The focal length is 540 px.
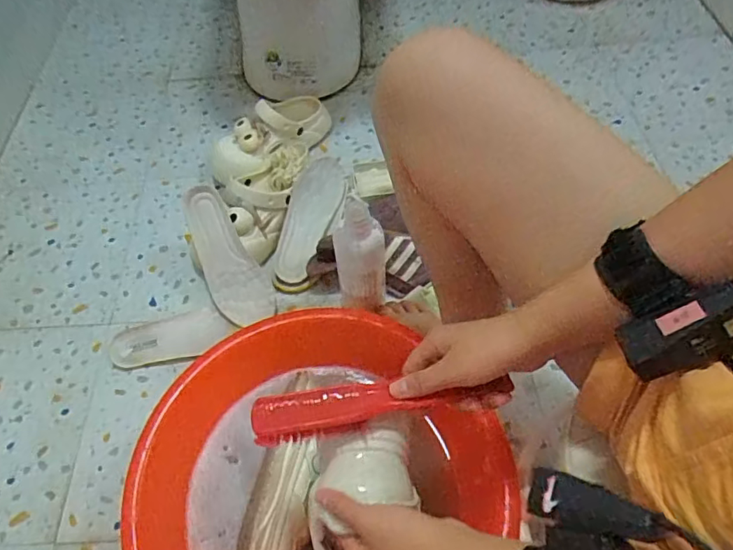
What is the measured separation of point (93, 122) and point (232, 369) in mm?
691

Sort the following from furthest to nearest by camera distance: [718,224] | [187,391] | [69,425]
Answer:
[69,425] → [187,391] → [718,224]

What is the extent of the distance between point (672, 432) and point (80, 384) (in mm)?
702

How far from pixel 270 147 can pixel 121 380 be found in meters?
0.431

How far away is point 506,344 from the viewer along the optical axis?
1.312 feet

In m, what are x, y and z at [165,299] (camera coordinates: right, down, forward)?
(-0.306, 0.038, 0.798)

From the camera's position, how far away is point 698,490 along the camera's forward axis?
12.21 inches

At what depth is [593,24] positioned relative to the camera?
3.748ft

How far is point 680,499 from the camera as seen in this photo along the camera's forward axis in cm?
32.6

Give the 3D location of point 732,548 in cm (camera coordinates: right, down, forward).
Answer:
(18.9, 14.2, 29.0)

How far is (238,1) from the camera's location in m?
1.011

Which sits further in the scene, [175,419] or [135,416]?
[135,416]

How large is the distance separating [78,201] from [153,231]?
172 mm

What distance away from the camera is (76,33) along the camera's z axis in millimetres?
1120

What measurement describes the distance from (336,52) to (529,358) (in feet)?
3.791

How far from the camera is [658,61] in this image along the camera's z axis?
3.532 ft

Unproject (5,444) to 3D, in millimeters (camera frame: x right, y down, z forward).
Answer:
(-473, 222, 676)

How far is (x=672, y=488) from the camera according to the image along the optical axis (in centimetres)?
33.4

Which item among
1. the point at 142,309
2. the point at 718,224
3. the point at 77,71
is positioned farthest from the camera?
the point at 77,71

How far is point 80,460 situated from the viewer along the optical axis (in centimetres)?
66.3

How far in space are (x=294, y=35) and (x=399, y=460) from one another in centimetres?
105.1

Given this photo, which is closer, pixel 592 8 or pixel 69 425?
pixel 69 425
